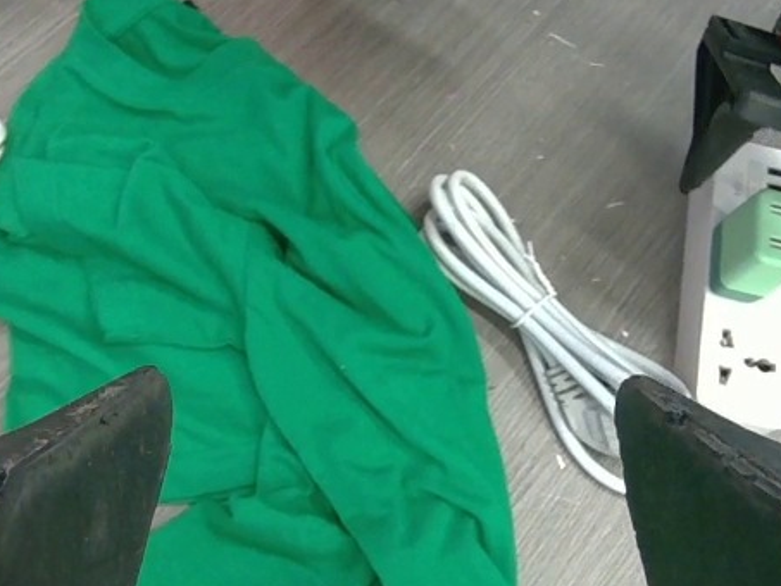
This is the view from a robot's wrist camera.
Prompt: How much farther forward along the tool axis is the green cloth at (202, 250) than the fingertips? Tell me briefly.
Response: About 16.8 centimeters, forward only.

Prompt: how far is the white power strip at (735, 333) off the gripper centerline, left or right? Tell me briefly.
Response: 16.9 centimeters to the right, roughly.

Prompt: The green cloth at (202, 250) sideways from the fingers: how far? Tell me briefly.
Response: 9.5 centimeters to the left, roughly.

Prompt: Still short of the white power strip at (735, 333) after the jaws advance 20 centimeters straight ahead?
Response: No.

